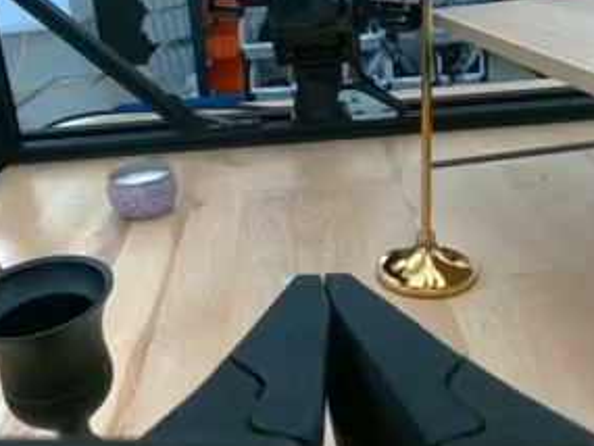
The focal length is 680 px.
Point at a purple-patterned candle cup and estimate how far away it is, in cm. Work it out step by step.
Location: (142, 182)
Edge pixels: (109, 189), (176, 189)
Apparent size = 176 - 109 = 67 px
Physical size: about 5.8 cm
Depth = focal length * physical size / apparent size = 680 * 5.8 / 67 = 58.9 cm
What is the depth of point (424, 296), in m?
0.435
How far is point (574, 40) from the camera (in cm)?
42.4
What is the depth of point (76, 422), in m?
0.143
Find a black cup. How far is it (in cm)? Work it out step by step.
Location: (32, 309)
Edge pixels: (33, 261), (33, 424)
Apparent size = 424 - 261 = 163 px
Physical size: about 3.4 cm
Depth = focal length * physical size / apparent size = 680 * 3.4 / 163 = 14.2 cm
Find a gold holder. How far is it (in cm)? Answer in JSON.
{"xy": [426, 271], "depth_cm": 44.5}
